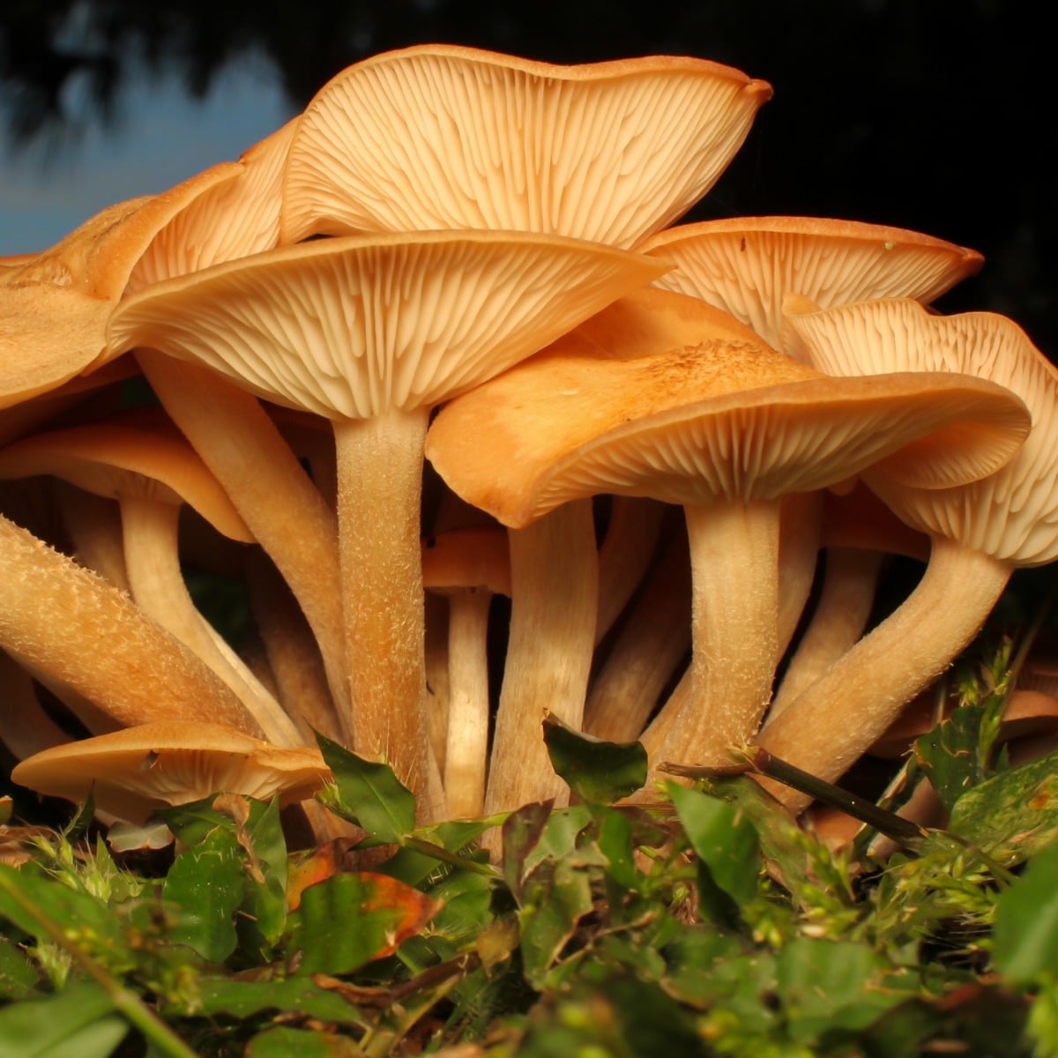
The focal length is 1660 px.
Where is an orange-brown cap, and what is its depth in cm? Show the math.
Location: (805, 264)
Opposite edges: (640, 249), (979, 264)
Apparent size = sqrt((979 - 640)^2 + (264 - 249)^2) = 339 px
Physical size: about 4.4 cm
Depth = focal length * physical size / apparent size = 1660 * 4.4 / 339 = 21.5 cm
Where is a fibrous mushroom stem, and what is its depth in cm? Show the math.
Location: (385, 589)
Opposite edges: (379, 414), (420, 805)
Apparent size = sqrt((420 - 379)^2 + (805 - 414)^2) = 393 px
Physical size: about 4.6 cm
Depth = focal length * physical size / apparent size = 1660 * 4.6 / 393 = 19.4 cm
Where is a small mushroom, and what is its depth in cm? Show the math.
Location: (170, 768)
Opposite edges: (11, 774), (326, 768)
Apparent size = sqrt((326 - 11)^2 + (774 - 768)^2) = 315 px
Physical size: about 3.5 cm
Depth = focal length * physical size / apparent size = 1660 * 3.5 / 315 = 18.4 cm
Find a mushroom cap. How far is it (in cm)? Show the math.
Location: (705, 428)
Opposite edges: (427, 441), (1023, 416)
Apparent size = sqrt((1023 - 427)^2 + (441 - 416)^2) = 597 px
Physical size: about 6.3 cm
Depth = focal length * physical size / apparent size = 1660 * 6.3 / 597 = 17.5 cm
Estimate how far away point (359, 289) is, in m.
0.18
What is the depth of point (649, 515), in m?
0.22
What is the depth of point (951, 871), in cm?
16.0
